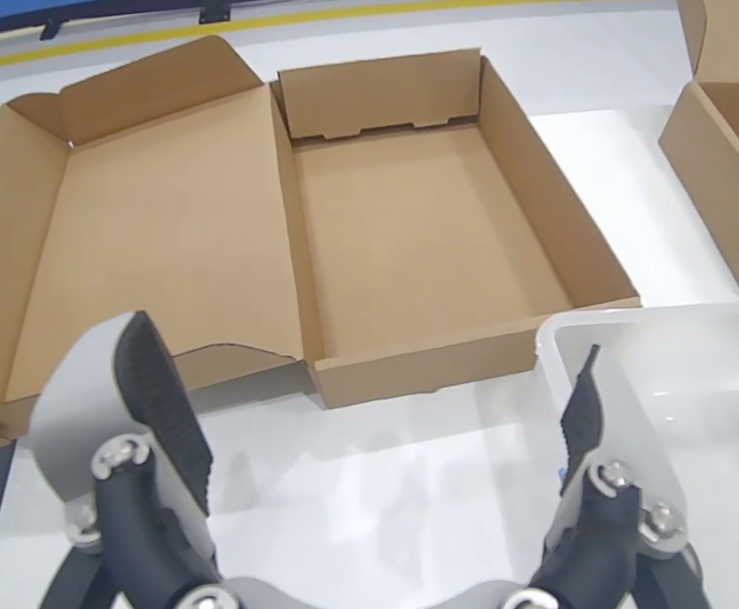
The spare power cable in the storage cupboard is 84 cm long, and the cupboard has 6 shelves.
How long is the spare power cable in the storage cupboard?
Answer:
The spare power cable is 84 cm long.
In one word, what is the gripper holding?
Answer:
Nothing
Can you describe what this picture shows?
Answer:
A two-fingered gripper is poised over a white surface with an open, empty cardboard box in front of it, a translucent plastic bin at the right and part of another cardboard box at the edge.
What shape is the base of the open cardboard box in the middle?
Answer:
Rectangular
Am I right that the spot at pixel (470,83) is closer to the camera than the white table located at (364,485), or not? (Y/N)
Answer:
N
